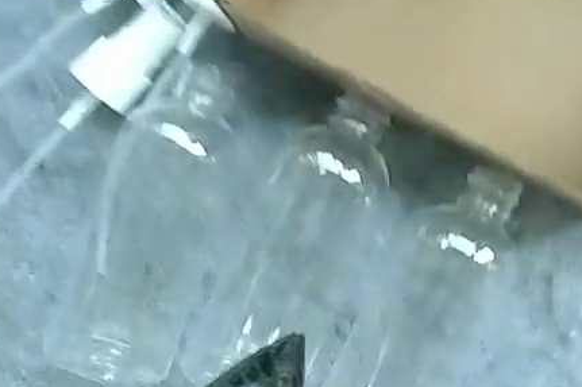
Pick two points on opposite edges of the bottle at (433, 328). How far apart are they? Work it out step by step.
Real span: about 3.7 cm
Edges: (380, 303), (471, 347)
Span in the image = sqrt((471 - 380)^2 + (347 - 303)^2) = 101 px
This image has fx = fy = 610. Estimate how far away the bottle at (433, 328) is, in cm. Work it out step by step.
Depth = focal length * real span / span in the image = 610 * 3.7 / 101 = 22.3 cm
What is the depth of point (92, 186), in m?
0.231
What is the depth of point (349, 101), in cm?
20.1
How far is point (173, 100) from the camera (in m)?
0.227
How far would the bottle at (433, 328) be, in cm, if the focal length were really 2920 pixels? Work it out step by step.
Depth = focal length * real span / span in the image = 2920 * 3.7 / 101 = 107.0 cm
